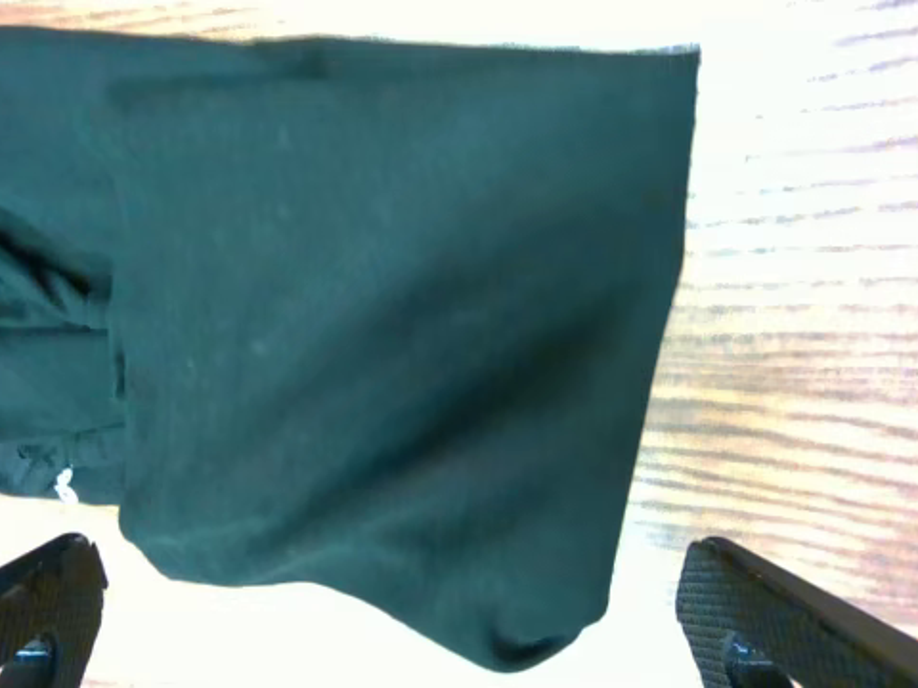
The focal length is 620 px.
### How far does the TCP still need to travel forward to reach the level of the black cloth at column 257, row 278?
about 0.14m

### aligned with the black cloth within 0.021m?
no

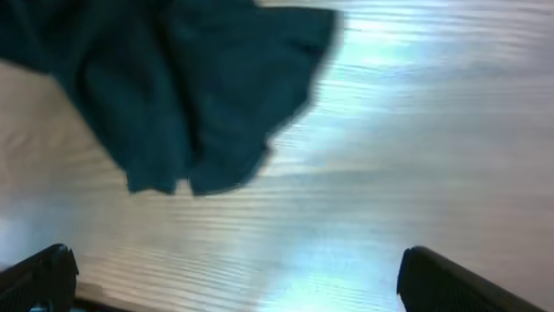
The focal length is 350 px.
### How far does the TCP still need to travel forward to reach the level of the black cloth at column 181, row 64?
about 0.30m

